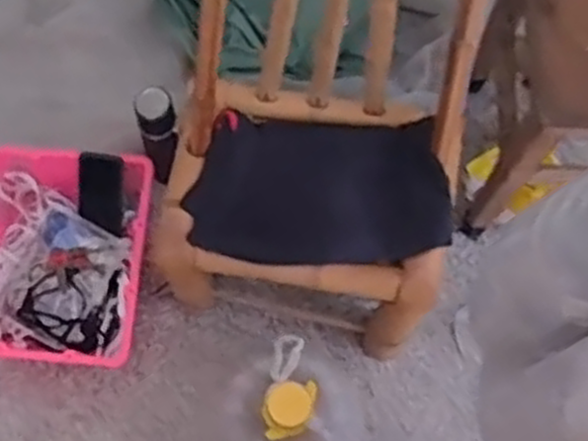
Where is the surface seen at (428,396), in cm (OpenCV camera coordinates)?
(22.4, 30.3, 136.9)

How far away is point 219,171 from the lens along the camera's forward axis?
3.878 ft

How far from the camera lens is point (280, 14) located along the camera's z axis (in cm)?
109.3

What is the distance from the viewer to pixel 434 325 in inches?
55.10

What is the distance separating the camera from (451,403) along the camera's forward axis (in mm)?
1365

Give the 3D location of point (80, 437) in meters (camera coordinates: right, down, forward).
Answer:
(-0.366, 0.370, 1.285)

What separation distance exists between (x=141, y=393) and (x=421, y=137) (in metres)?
0.62

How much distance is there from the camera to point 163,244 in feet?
3.78

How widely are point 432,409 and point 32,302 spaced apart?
0.72 m

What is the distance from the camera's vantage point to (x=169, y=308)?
1.39 m

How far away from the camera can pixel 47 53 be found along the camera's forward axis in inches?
56.99

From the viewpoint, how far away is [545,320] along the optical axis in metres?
0.60

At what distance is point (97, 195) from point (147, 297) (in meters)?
0.20

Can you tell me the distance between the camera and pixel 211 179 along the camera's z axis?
46.63 inches

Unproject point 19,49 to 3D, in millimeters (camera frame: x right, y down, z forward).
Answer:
(-517, -317, 1449)
